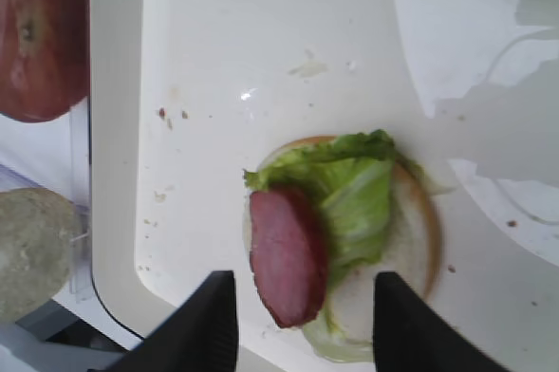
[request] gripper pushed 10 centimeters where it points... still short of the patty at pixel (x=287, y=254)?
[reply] No
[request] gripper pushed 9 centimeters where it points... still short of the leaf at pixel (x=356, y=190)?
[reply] No
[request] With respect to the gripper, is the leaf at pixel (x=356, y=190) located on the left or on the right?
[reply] Right
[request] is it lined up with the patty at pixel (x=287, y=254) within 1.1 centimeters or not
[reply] No
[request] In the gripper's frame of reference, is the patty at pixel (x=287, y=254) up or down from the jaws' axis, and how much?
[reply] Down by 2.5 centimeters
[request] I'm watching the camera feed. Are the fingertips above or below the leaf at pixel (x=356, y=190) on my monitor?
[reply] Below
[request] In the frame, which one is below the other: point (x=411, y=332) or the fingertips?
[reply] Point (x=411, y=332)
